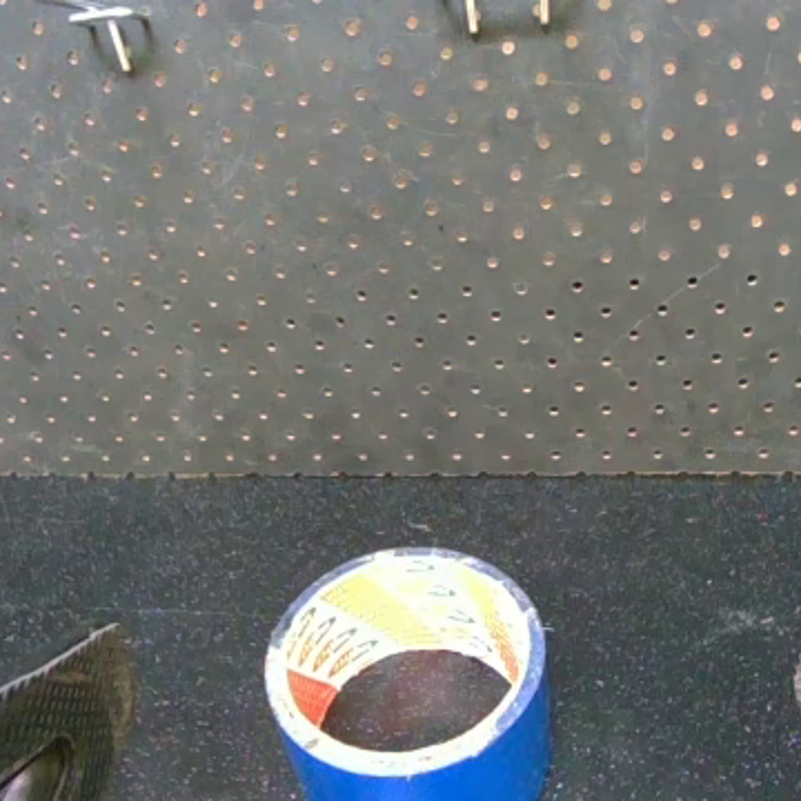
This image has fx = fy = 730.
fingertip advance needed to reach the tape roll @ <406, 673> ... 12.6 cm
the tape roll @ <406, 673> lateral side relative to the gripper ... Left
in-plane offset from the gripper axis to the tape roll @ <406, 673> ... 2.6 cm to the left, then 15.1 cm down
